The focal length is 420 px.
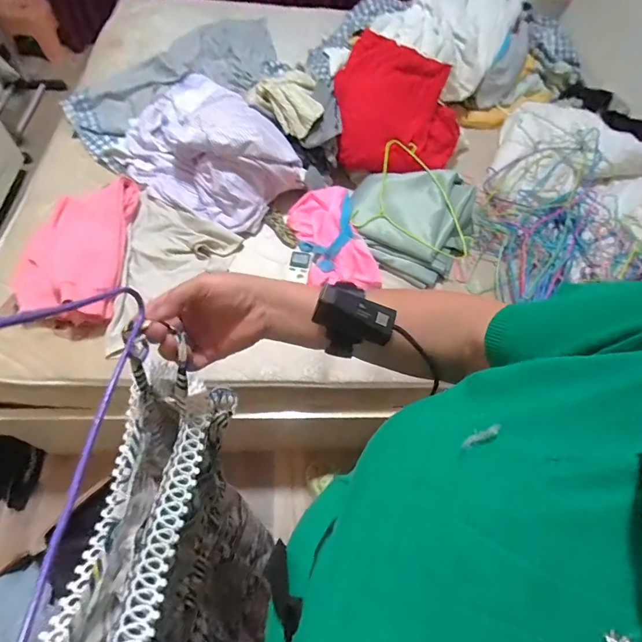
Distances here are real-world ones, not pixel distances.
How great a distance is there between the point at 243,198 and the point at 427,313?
87.6 centimetres

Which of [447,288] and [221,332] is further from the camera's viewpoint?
[447,288]

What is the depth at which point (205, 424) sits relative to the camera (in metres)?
0.437

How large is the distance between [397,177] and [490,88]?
0.700 metres

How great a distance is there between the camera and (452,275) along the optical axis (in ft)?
3.786

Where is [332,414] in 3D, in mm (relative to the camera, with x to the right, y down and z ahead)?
(30, 238, 1053)

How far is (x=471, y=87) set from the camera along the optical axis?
1.512 meters

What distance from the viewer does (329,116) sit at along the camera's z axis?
3.909 feet

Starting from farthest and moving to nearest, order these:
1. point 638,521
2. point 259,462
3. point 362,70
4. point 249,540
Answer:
point 259,462 → point 362,70 → point 249,540 → point 638,521

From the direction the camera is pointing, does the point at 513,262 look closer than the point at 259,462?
Yes

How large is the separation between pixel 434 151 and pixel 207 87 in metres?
0.739

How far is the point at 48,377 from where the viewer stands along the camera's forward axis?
3.005ft

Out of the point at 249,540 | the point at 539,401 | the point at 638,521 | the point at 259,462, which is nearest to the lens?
the point at 638,521

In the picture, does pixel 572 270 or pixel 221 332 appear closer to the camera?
pixel 221 332

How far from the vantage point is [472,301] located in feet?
1.289

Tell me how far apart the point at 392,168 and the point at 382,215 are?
22.5 cm

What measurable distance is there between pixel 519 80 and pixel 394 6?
2.060ft

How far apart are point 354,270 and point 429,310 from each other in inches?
28.47

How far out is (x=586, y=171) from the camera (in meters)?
1.283

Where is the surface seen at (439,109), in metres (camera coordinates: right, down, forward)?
(0.368, -0.655, 1.290)

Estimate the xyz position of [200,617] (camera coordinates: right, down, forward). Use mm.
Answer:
(-158, 391, 548)

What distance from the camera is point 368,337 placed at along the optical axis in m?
0.368

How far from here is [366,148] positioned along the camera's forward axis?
1.290 m
